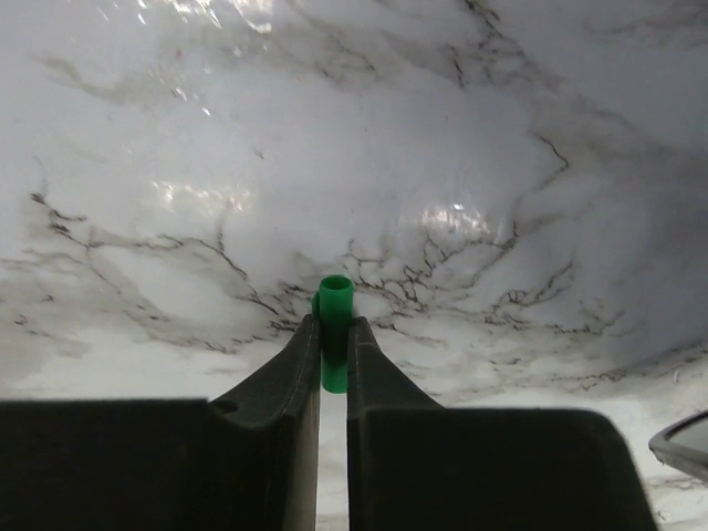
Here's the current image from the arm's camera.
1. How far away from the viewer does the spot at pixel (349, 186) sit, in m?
0.131
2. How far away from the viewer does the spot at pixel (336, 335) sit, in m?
0.140
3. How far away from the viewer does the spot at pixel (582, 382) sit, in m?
0.174
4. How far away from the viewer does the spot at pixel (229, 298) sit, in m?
0.146
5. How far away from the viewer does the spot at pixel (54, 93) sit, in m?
0.114
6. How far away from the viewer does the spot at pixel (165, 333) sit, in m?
0.150
